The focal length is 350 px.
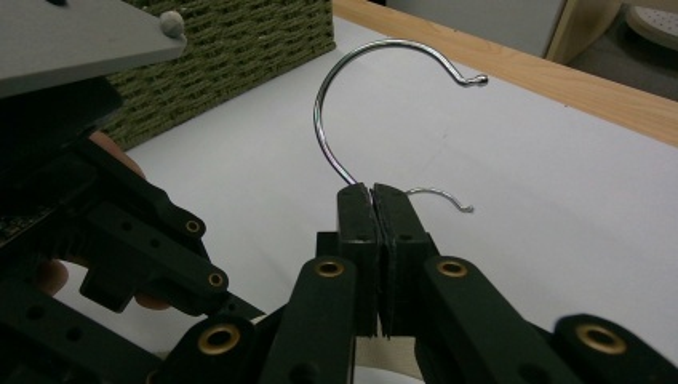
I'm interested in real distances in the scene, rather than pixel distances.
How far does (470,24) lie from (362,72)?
1.275 meters

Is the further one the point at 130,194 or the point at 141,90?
the point at 141,90

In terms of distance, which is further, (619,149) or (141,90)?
(141,90)

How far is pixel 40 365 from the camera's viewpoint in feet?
0.264

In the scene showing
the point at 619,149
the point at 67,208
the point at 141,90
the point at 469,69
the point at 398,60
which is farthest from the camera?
the point at 398,60

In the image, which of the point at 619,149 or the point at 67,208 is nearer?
the point at 67,208

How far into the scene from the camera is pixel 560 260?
194 millimetres

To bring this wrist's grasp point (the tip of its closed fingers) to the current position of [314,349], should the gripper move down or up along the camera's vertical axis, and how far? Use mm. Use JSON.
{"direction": "down", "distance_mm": 16}

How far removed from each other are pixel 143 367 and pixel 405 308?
0.057 m

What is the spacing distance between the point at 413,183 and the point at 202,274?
0.527 feet

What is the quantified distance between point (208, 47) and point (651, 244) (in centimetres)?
33.6

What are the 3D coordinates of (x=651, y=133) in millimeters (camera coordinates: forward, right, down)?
(279, 253, -47)

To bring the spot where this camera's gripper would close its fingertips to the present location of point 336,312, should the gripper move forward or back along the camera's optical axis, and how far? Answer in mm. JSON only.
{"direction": "back", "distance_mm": 54}

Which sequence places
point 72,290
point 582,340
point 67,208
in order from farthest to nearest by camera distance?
point 72,290, point 67,208, point 582,340

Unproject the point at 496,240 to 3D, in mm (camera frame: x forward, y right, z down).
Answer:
(206, 94, 29)

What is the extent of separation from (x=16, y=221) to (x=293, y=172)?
0.174m

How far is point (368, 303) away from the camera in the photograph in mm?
80

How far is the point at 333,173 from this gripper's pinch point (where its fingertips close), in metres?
0.145

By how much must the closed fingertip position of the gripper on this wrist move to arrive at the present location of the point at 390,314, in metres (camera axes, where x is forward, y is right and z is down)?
(-0.033, 0.003, 0.022)

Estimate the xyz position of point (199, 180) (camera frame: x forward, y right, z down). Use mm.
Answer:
(263, -106, -9)

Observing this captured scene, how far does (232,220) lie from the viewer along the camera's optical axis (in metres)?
0.234

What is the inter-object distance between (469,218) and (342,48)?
9.84 inches

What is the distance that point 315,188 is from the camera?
9.72 inches

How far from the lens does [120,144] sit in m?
0.284

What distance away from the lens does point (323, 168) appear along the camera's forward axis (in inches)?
10.21

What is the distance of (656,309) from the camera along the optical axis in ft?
0.562

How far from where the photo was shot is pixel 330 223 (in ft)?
0.741
